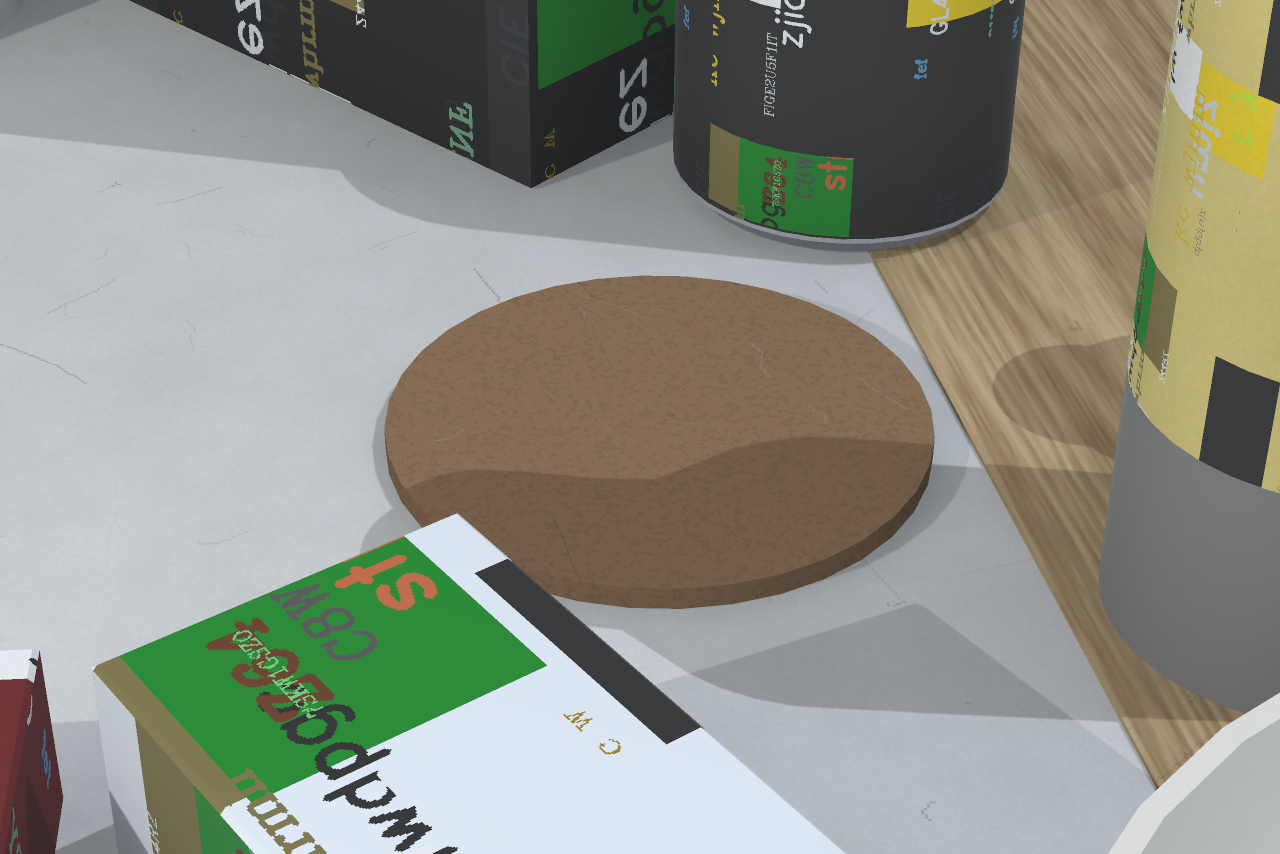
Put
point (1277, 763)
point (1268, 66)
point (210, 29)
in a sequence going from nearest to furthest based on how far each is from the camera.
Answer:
1. point (1277, 763)
2. point (1268, 66)
3. point (210, 29)

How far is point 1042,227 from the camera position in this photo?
1.632ft

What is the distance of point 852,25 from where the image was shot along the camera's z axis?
1.503ft

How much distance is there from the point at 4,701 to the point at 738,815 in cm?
10.2

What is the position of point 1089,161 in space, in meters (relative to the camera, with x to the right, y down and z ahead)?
(0.090, -0.053, 0.519)

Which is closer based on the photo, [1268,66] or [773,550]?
[1268,66]

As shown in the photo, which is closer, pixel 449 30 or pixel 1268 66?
pixel 1268 66

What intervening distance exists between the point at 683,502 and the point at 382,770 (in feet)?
0.391

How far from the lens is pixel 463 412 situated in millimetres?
438

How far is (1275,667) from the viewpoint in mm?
375

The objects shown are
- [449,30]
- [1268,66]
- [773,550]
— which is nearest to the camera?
[1268,66]

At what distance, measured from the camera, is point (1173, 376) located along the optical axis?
36.4 cm

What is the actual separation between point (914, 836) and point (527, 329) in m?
0.137

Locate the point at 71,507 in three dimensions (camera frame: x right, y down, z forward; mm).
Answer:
(-93, 13, 422)

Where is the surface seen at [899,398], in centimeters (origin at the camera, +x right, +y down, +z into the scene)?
(4.5, -0.5, 44.3)

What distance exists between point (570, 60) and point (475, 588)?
189mm

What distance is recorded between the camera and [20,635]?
395 mm

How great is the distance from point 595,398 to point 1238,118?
0.461 feet

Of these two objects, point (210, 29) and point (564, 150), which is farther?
point (210, 29)

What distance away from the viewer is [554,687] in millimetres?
321

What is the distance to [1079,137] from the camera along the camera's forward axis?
1.731 ft

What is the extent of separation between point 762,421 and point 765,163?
64mm

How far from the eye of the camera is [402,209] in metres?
0.503
